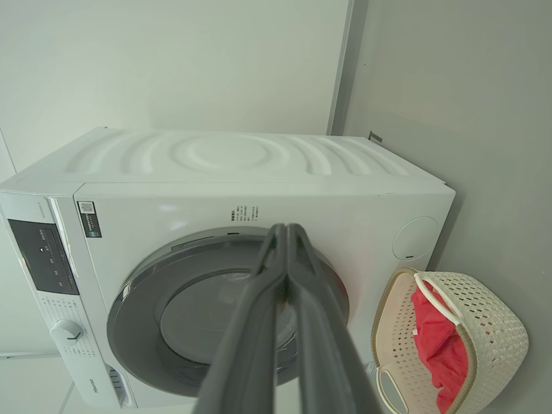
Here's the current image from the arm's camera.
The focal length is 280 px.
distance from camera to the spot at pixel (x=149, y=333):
51 cm
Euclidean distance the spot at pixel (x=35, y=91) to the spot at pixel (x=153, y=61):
37 cm
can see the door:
yep
